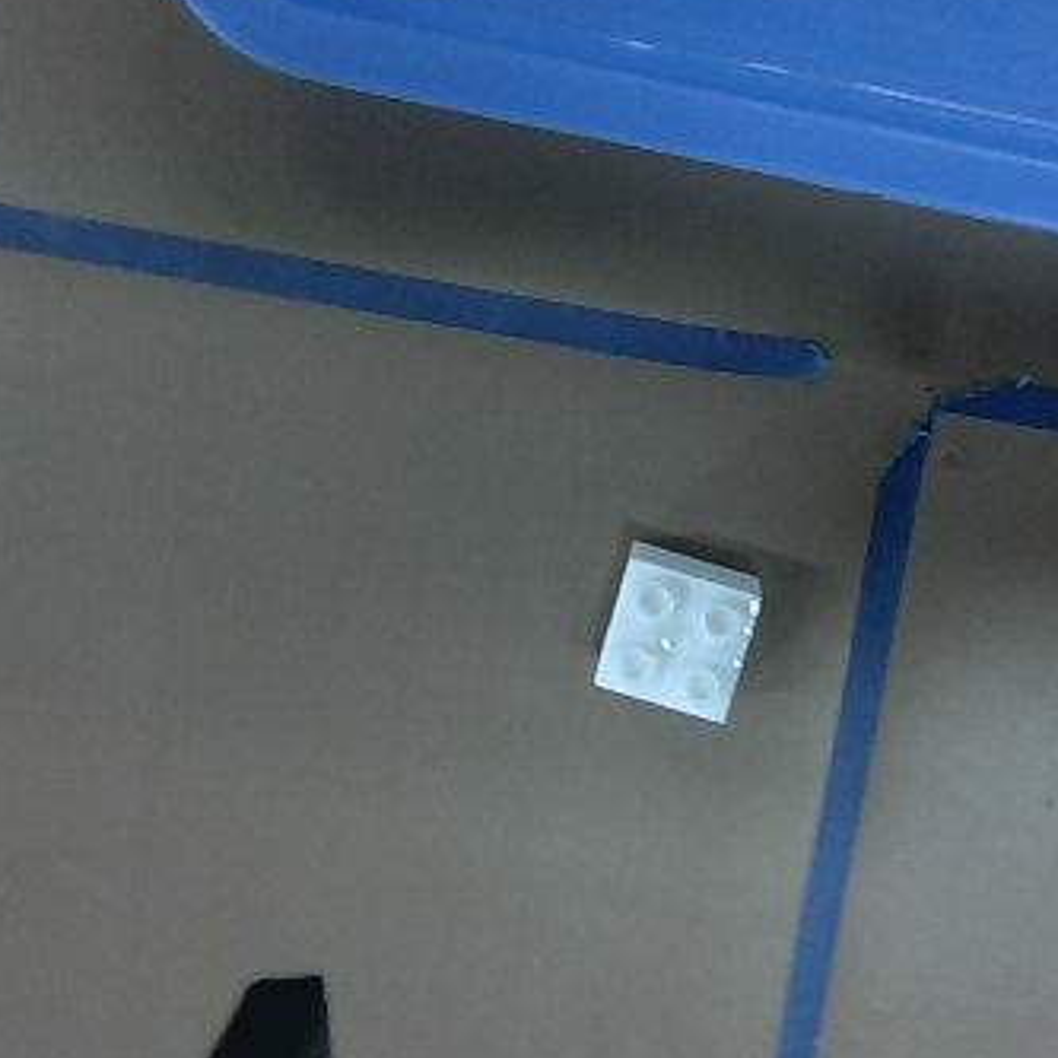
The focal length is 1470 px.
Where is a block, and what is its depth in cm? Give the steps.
Position in the image: (681, 637)
Endpoints: (658, 704), (701, 558)
Size in pixels = sqrt((701 - 658)**2 + (704 - 558)**2) = 152 px
Actual size ~ 3.6 cm
Depth = focal length * actual size / size in pixels = 1470 * 3.6 / 152 = 34.8 cm
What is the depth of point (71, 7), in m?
0.322
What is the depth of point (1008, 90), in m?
0.323
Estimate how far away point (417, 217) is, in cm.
32.9
